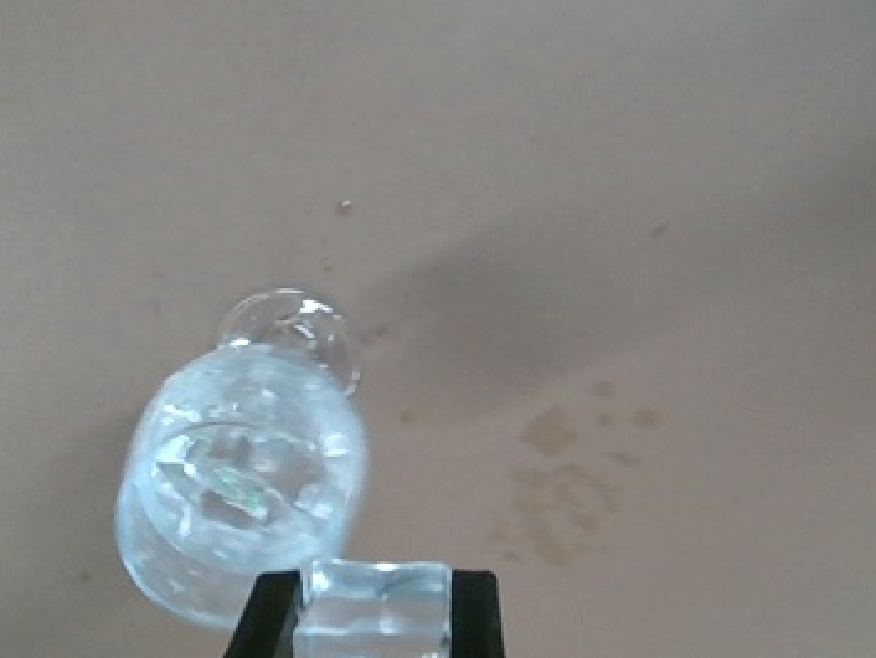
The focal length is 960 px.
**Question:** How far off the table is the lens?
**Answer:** 17.9 inches

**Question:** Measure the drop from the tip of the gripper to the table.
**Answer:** 11.9 inches

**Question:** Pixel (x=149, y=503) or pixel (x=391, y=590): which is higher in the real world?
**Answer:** pixel (x=391, y=590)

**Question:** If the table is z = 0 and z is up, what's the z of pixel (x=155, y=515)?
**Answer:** 5.4 inches

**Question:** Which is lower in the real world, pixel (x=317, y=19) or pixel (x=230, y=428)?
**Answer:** pixel (x=317, y=19)

